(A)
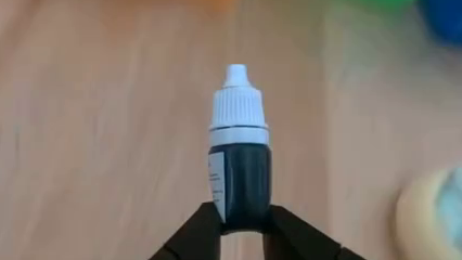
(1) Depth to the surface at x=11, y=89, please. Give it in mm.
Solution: It's about 162 mm away.
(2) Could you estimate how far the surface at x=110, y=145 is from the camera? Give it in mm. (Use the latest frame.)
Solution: 163 mm, roughly.
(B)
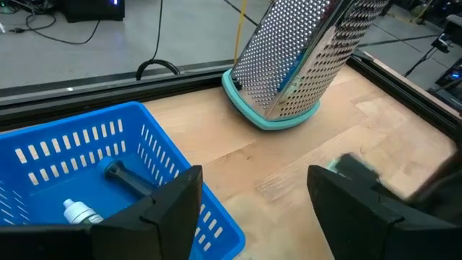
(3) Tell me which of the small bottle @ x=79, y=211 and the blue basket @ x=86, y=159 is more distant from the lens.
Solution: The blue basket is the more distant one.
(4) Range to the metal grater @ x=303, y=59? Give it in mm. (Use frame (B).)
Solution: 243 mm from the camera.
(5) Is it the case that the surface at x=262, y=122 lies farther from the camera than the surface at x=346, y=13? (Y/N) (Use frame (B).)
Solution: Y.
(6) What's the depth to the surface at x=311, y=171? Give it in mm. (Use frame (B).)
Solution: Depth: 103 mm.
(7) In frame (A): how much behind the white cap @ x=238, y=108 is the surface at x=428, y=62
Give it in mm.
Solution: Something like 175 mm.
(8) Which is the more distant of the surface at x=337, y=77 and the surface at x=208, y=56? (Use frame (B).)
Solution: The surface at x=208, y=56 sits farther back.
